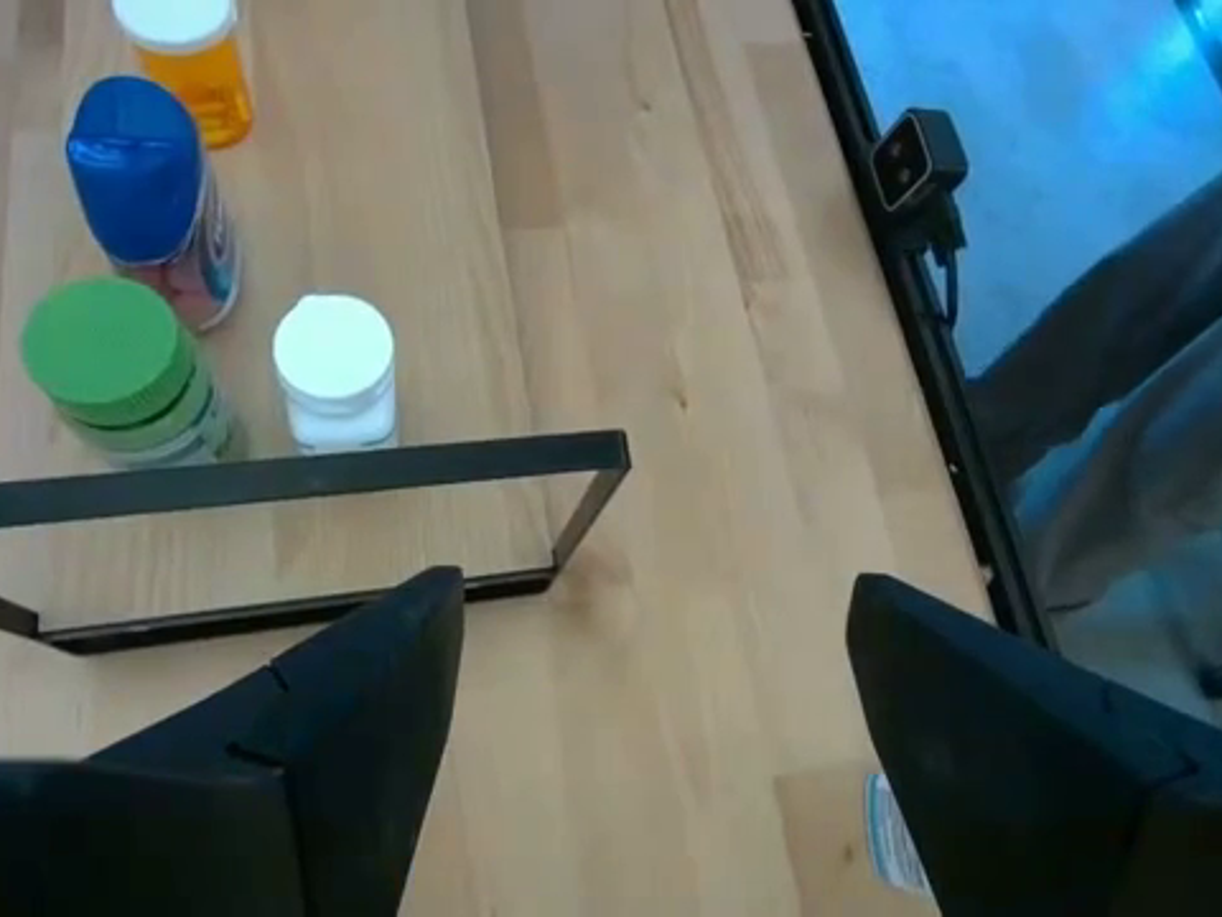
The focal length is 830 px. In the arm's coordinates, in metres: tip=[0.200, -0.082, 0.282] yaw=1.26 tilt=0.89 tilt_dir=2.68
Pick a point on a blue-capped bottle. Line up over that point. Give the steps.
Blue-capped bottle: pixel (138, 166)
Where the gripper would land: (483, 841)
Offset right in the picture ≈ -0.143 m
Offset up in the picture ≈ 0.187 m
Picture right, in the arm's axes = (cos(yaw), sin(yaw)) = (cos(1.26), sin(1.26)) = (0.306, 0.952)
Picture up, in the arm's axes = (-sin(yaw), cos(yaw)) = (-0.952, 0.306)
Move = offset right · picture right + offset up · picture up = -0.143 · (0.306, 0.952) + 0.187 · (-0.952, 0.306) = (-0.222, -0.079) m
Goal = tip + move = (0.200, -0.082) + (-0.222, -0.079) = (-0.022, -0.161) m
Distance to move = √((-0.222)² + (-0.079)²) = 0.236 m
Already lined up (within 0.02 m)? 0.236 ≥ 0.02, so no
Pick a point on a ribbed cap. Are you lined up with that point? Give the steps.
Ribbed cap: pixel (110, 357)
Where the gripper would land: (483, 841)
Offset right in the picture ≈ -0.133 m
Offset up in the picture ≈ 0.115 m
Picture right, in the arm's axes = (cos(yaw), sin(yaw)) = (cos(1.26), sin(1.26)) = (0.306, 0.952)
Picture up, in the arm's axes = (-sin(yaw), cos(yaw)) = (-0.952, 0.306)
Move = offset right · picture right + offset up · picture up = -0.133 · (0.306, 0.952) + 0.115 · (-0.952, 0.306) = (-0.150, -0.091) m
Goal = tip + move = (0.200, -0.082) + (-0.150, -0.091) = (0.050, -0.173) m
Distance to move = √((-0.150)² + (-0.091)²) = 0.175 m
Lined up (within 0.02 m)? 0.175 ≥ 0.02, so no
